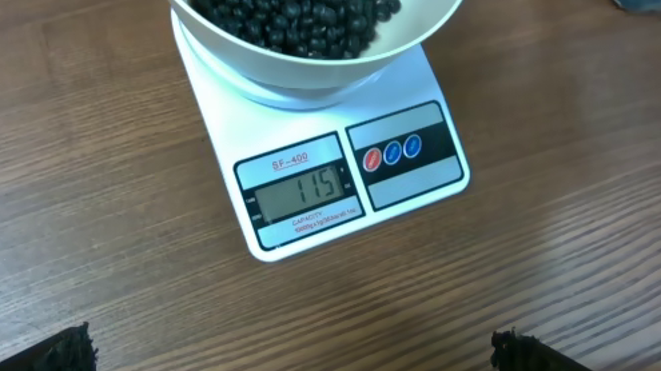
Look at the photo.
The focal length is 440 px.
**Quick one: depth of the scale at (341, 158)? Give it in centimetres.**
The camera is 26.8 cm from the scale at (341, 158).

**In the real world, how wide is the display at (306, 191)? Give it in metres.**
roughly 0.020 m

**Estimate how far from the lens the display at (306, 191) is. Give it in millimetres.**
262 mm.

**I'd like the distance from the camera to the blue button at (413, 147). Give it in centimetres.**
27.7 cm, roughly.

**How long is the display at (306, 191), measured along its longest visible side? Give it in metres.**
Around 0.050 m, longest side.

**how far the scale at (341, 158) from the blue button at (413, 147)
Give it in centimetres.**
Around 4.8 cm.

